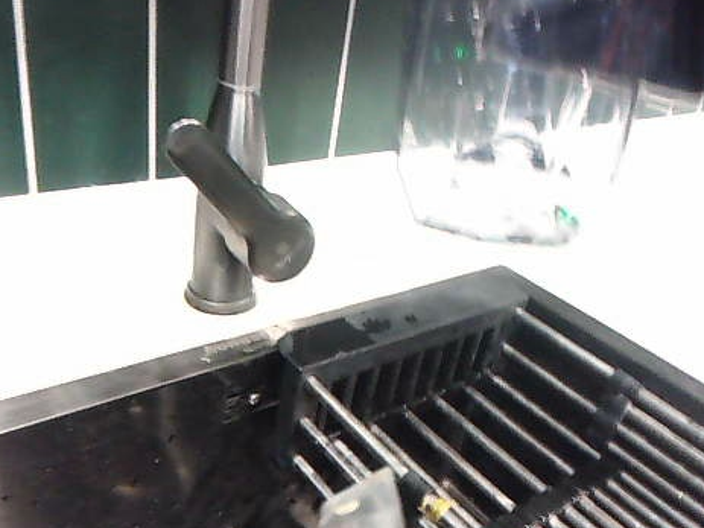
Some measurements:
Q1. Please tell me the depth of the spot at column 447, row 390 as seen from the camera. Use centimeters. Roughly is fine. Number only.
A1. 51

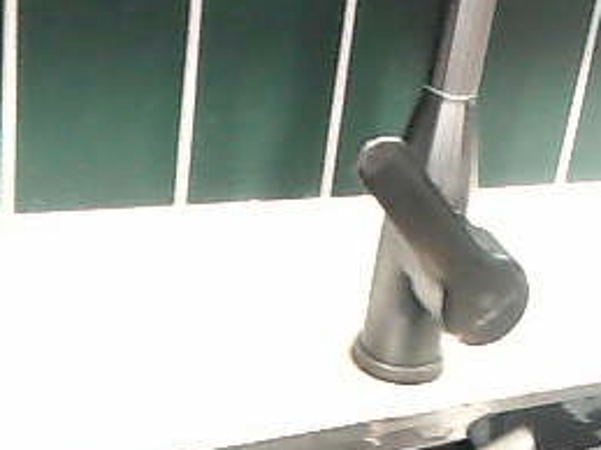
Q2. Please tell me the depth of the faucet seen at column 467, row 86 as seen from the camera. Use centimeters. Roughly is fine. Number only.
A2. 45

